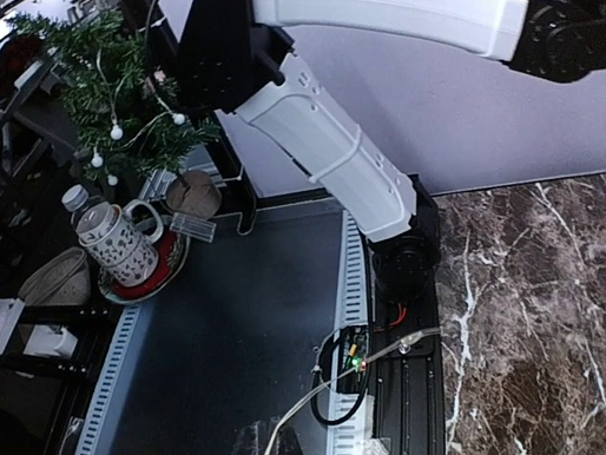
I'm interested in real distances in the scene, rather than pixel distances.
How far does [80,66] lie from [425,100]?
1.583 ft

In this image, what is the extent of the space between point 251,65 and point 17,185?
3.343 m

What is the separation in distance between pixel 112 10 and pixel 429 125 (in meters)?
0.477

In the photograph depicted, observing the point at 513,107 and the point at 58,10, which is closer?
the point at 513,107

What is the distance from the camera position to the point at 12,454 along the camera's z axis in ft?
1.547

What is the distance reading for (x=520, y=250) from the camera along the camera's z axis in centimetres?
49.7

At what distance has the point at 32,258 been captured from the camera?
228.5cm

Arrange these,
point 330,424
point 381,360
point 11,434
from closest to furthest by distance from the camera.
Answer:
point 330,424
point 381,360
point 11,434

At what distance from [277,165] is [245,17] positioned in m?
0.418

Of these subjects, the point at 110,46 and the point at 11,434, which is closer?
the point at 110,46

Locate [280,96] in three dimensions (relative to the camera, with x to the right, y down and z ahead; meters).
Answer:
(-0.017, -0.102, 0.303)

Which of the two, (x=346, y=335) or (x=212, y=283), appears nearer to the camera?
(x=346, y=335)

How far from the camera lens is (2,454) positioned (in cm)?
47.4

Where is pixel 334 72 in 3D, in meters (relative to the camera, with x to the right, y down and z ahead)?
(0.045, -0.212, 0.528)

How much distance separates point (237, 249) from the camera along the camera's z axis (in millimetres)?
649

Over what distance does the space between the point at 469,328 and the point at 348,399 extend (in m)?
0.167

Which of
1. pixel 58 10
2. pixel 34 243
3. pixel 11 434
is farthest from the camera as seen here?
pixel 58 10

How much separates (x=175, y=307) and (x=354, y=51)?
46.0 centimetres

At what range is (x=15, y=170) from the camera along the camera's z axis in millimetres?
2727

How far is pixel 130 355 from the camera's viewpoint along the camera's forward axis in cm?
55.8

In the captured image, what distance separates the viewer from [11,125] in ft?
9.030

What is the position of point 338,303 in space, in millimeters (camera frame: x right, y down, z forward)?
(48, 100, 527)

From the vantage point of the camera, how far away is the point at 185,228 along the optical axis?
0.664 metres
